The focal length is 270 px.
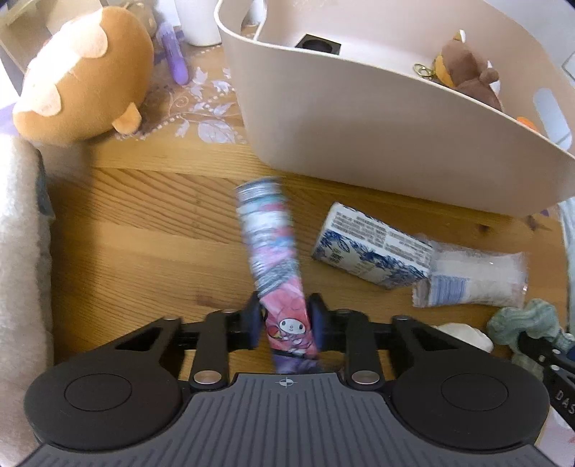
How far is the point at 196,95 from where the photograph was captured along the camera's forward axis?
0.211 metres

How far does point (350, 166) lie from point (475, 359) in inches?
5.00

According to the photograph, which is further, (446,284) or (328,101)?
(446,284)

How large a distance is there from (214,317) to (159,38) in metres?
0.285

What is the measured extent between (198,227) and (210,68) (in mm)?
169

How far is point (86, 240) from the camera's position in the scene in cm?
16.9

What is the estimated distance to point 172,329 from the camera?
0.278 ft

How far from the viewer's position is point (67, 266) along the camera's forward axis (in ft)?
0.530

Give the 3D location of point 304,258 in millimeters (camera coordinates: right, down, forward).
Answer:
(9, 12, 179)

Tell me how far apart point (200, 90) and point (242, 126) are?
0.065 metres

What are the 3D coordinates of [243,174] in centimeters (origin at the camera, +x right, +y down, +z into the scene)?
(-3.5, -4.8, 19.4)

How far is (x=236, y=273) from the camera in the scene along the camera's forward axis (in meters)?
0.174

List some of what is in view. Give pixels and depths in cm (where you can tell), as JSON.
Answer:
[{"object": "brown plush keychain", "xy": [464, 68]}, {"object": "small black block", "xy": [318, 44], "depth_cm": 20.0}]

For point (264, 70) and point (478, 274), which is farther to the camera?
point (478, 274)

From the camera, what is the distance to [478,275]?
0.543 feet

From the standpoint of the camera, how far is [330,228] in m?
0.128

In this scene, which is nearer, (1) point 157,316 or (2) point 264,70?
(2) point 264,70

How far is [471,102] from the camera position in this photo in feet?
0.259
